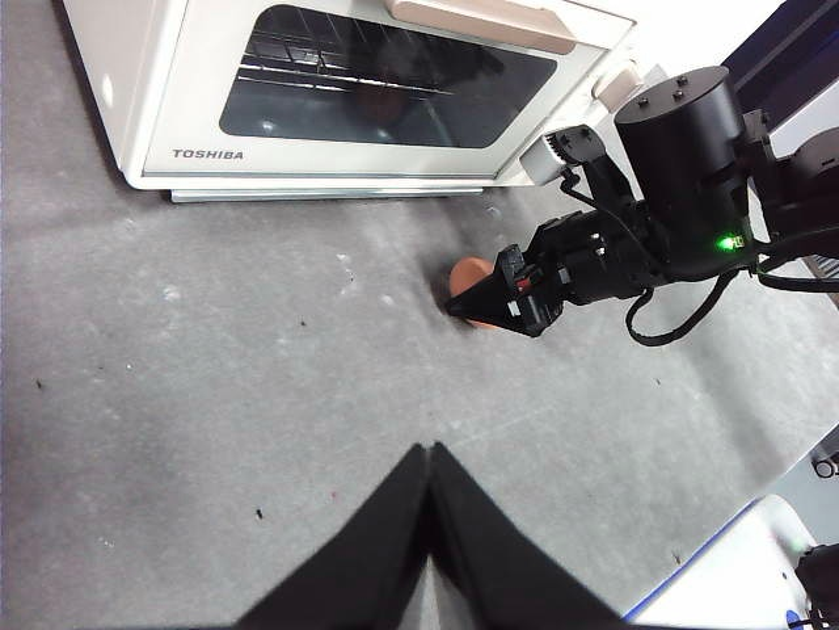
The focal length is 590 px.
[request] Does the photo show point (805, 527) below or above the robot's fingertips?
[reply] below
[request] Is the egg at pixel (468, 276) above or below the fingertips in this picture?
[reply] above
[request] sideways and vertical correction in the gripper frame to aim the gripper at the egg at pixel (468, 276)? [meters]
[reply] right by 0.029 meters, down by 0.060 meters
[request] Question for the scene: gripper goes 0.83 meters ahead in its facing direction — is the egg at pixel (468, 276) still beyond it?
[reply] no
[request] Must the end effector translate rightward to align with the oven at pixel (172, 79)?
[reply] no
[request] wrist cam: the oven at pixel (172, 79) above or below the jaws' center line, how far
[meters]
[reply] up by 0.077 meters
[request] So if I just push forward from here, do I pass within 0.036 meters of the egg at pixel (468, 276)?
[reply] no
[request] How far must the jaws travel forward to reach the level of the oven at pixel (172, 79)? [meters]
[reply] ~0.203 meters
